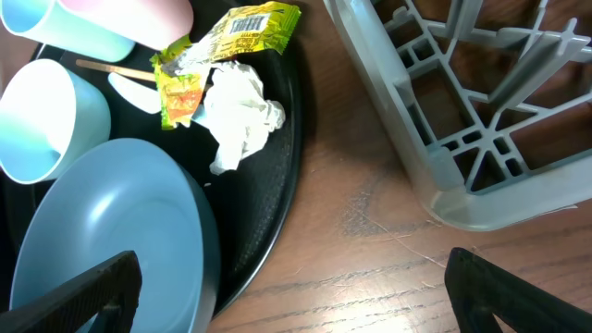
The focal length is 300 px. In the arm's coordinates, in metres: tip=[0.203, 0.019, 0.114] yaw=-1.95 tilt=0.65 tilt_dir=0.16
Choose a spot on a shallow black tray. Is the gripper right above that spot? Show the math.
Shallow black tray: at (250, 193)
Going straight down, the gripper lands at: (358, 234)
Gap right in the image ≈ -0.082 m
Gap up in the image ≈ 0.029 m
Image right, in the arm's axes = (cos(yaw), sin(yaw)) = (cos(-1.95), sin(-1.95)) = (-0.370, -0.929)
Image up, in the arm's axes = (-sin(yaw), cos(yaw)) = (0.929, -0.370)
Move = gap right × image right + gap up × image up = -0.082 × (-0.370, -0.929) + 0.029 × (0.929, -0.370) = (0.057, 0.065) m
New position = tip + move = (0.203, 0.019) + (0.057, 0.065) = (0.260, 0.084) m
Length of the move = √(0.057² + 0.065²) = 0.086 m
Lined up (within 0.02 m)? 0.086 ≥ 0.02, so no
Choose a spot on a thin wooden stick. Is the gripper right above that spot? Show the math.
Thin wooden stick: at (132, 73)
Going straight down, the gripper lands at: (358, 234)
Gap right in the image ≈ -0.216 m
Gap up in the image ≈ 0.147 m
Image right, in the arm's axes = (cos(yaw), sin(yaw)) = (cos(-1.95), sin(-1.95)) = (-0.370, -0.929)
Image up, in the arm's axes = (-sin(yaw), cos(yaw)) = (0.929, -0.370)
Move = gap right × image right + gap up × image up = -0.216 × (-0.370, -0.929) + 0.147 × (0.929, -0.370) = (0.216, 0.146) m
New position = tip + move = (0.203, 0.019) + (0.216, 0.146) = (0.419, 0.165) m
Length of the move = √(0.216² + 0.146²) = 0.261 m
Lined up (within 0.02 m)? 0.261 ≥ 0.02, so no
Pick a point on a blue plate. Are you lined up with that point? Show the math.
Blue plate: at (124, 203)
Going straight down, the gripper lands at: (358, 234)
Gap right in the image ≈ -0.213 m
Gap up in the image ≈ 0.019 m
Image right, in the arm's axes = (cos(yaw), sin(yaw)) = (cos(-1.95), sin(-1.95)) = (-0.370, -0.929)
Image up, in the arm's axes = (-sin(yaw), cos(yaw)) = (0.929, -0.370)
Move = gap right × image right + gap up × image up = -0.213 × (-0.370, -0.929) + 0.019 × (0.929, -0.370) = (0.096, 0.191) m
New position = tip + move = (0.203, 0.019) + (0.096, 0.191) = (0.299, 0.210) m
Length of the move = √(0.096² + 0.191²) = 0.214 m
Lined up (within 0.02 m)? 0.214 ≥ 0.02, so no
